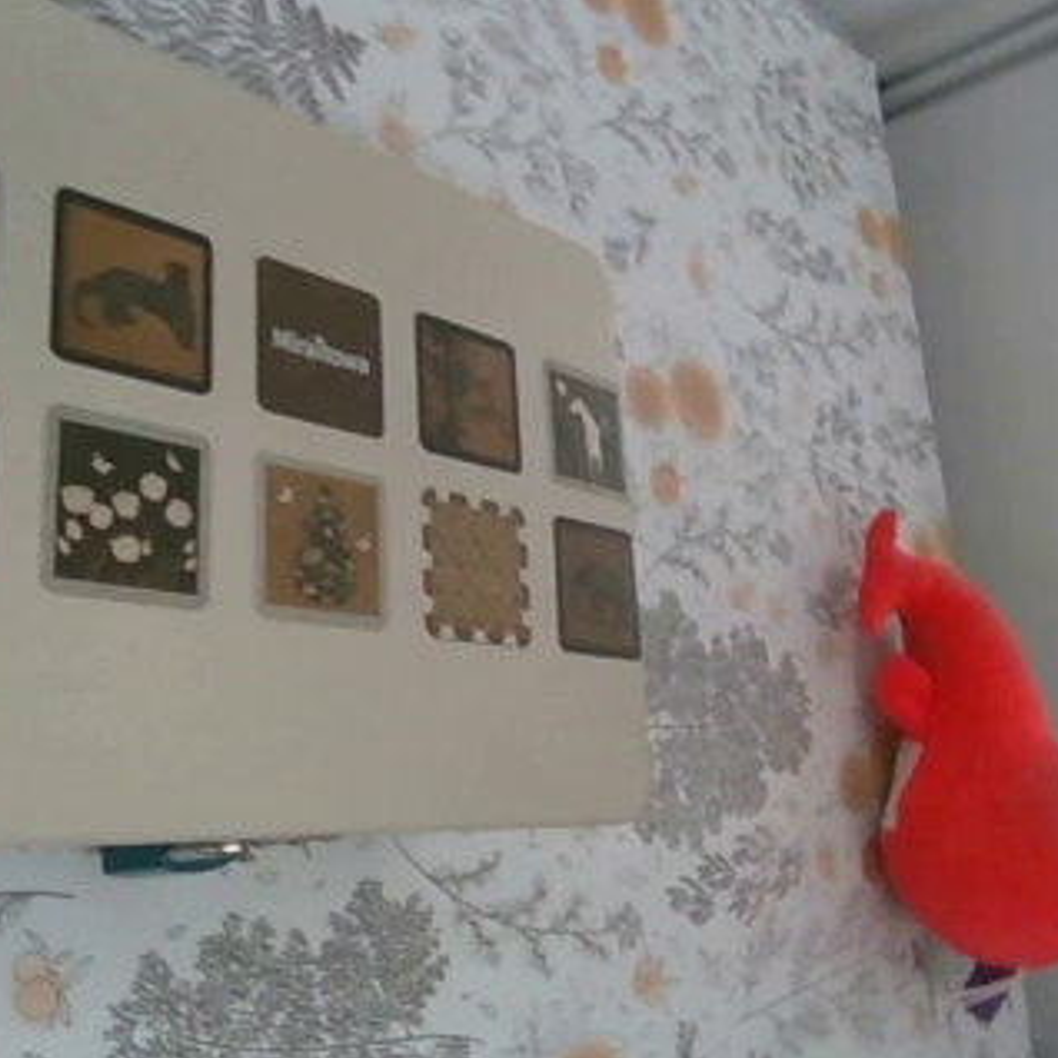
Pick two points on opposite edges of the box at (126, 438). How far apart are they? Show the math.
Physical size: about 17.8 cm
Opposite edges: (126, 38), (126, 843)
Apparent size = 843 - 38 = 805 px
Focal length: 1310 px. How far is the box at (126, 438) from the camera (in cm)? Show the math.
Depth = focal length * physical size / apparent size = 1310 * 17.8 / 805 = 29.0 cm
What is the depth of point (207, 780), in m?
0.273
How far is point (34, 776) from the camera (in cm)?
24.6
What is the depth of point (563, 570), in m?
0.373
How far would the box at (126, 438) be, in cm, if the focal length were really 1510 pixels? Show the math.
Depth = focal length * physical size / apparent size = 1510 * 17.8 / 805 = 33.4 cm
